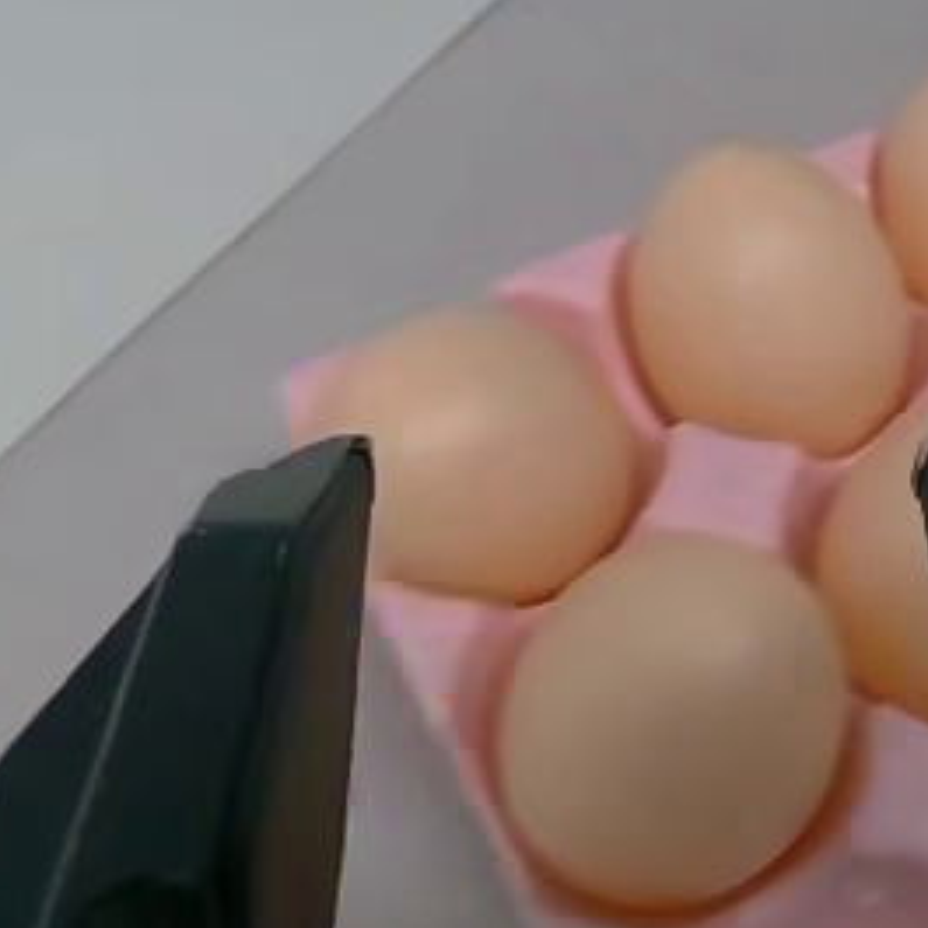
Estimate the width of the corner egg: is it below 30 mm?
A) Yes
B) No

B)

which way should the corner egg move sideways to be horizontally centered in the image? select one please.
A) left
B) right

A)

